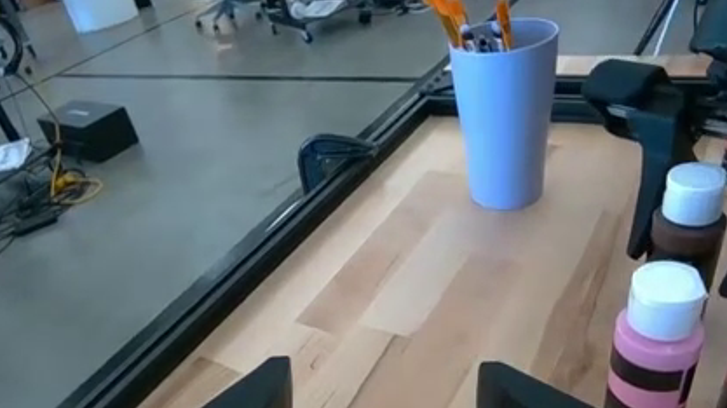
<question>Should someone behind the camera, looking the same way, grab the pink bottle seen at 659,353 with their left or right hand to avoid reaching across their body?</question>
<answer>right</answer>
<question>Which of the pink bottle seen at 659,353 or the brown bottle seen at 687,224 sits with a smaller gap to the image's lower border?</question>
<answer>the pink bottle</answer>
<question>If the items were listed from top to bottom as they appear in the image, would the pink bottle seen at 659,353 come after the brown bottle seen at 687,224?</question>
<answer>yes</answer>
